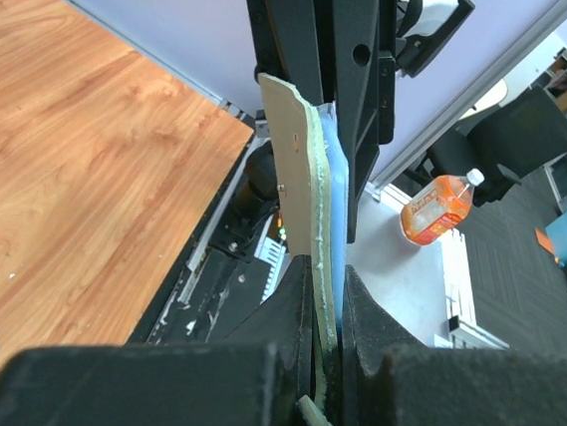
Along the camera's viewing axis, the spot at (49,146) is 605mm out.
The spot at (363,163) has a depth from the camera of 214mm.
The spot at (517,209) is farther from the camera than the spot at (265,33) by 3425mm.
The spot at (108,68) sits 749mm from the camera.
The camera sees the spot at (54,80) at a depth of 674mm.
